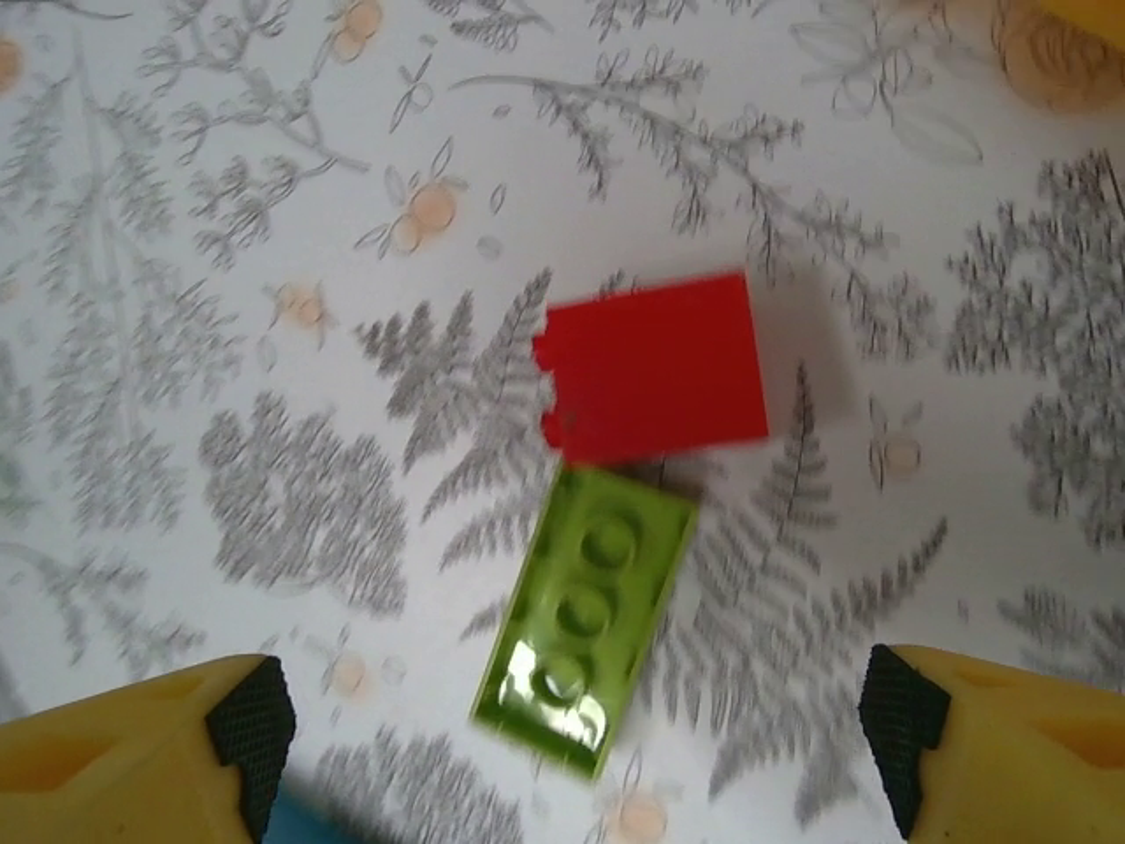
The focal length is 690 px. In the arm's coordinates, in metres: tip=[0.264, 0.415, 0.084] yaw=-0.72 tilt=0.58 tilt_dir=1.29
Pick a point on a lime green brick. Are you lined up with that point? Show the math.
Lime green brick: at (584, 616)
Going straight down, the gripper lands at: (644, 608)
Gap right in the picture ≈ -0.013 m
Gap up in the picture ≈ -0.002 m
Picture right, in the arm's axes = (cos(yaw), sin(yaw)) = (cos(-0.72), sin(-0.72)) = (0.752, -0.659)
Picture up, in the arm's axes = (-sin(yaw), cos(yaw)) = (0.659, 0.752)
Move = gap right · picture right + gap up · picture up = -0.013 · (0.752, -0.659) + (-0.002) · (0.659, 0.752) = (-0.011, 0.007) m
New position = tip + move = (0.264, 0.415) + (-0.011, 0.007) = (0.253, 0.422) m
Distance to move = √((-0.011)² + 0.007²) = 0.013 m
Lined up (within 0.02 m)? 0.013 < 0.02, so yes
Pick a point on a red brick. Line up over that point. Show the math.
Red brick: at (654, 366)
Going straight down, the gripper lands at: (644, 608)
Gap right in the picture ≈ 0.007 m
Gap up in the picture ≈ 0.049 m
Picture right, in the arm's axes = (cos(yaw), sin(yaw)) = (cos(-0.72), sin(-0.72)) = (0.752, -0.659)
Picture up, in the arm's axes = (-sin(yaw), cos(yaw)) = (0.659, 0.752)
Move = gap right · picture right + gap up · picture up = 0.007 · (0.752, -0.659) + 0.049 · (0.659, 0.752) = (0.038, 0.032) m
New position = tip + move = (0.264, 0.415) + (0.038, 0.032) = (0.302, 0.447) m
Distance to move = √(0.038² + 0.032²) = 0.050 m
Lined up before moving (within 0.02 m)? 0.050 ≥ 0.02, so no
